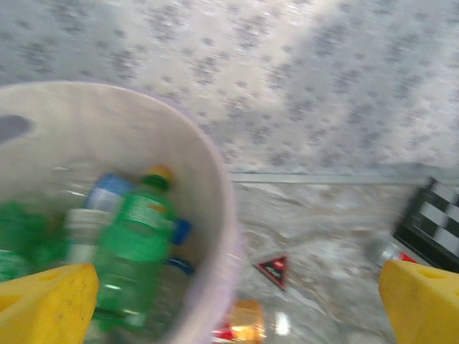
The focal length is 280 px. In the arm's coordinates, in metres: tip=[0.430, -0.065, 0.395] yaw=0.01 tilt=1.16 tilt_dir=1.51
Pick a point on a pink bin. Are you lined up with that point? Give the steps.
Pink bin: at (224, 216)
Where the gripper would land if lowered vertically: (213, 332)
Offset right in the picture ≈ 0.003 m
Offset up in the picture ≈ 0.071 m
Picture right, in the arm's axes = (cos(yaw), sin(yaw)) = (cos(0.01), sin(0.01)) = (1.000, 0.010)
Picture up, in the arm's axes = (-sin(yaw), cos(yaw)) = (-0.010, 1.000)
Move = offset right × picture right + offset up × picture up = 0.003 × (1.000, 0.010) + 0.071 × (-0.010, 1.000) = (0.002, 0.071) m
New position = tip + move = (0.430, -0.065) + (0.002, 0.071) = (0.432, 0.006) m
Distance to move = √(0.002² + 0.071²) = 0.071 m
Lined up (within 0.02 m)? 0.071 ≥ 0.02, so no
